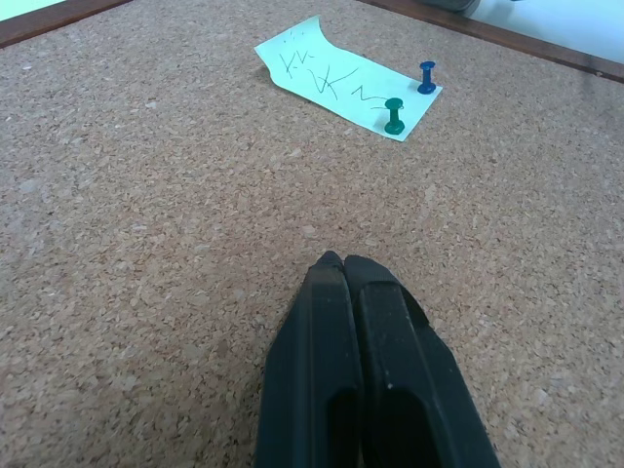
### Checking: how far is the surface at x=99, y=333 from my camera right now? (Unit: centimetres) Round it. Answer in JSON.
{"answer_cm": 9}

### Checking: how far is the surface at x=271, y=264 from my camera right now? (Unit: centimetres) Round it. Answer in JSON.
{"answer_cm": 11}

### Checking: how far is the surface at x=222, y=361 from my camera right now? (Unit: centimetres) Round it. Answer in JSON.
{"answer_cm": 9}

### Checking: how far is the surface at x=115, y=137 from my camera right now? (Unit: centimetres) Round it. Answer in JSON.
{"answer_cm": 13}

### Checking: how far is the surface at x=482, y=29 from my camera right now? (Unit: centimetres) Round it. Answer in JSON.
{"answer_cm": 22}

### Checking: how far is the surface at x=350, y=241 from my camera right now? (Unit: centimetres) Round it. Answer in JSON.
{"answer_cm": 11}

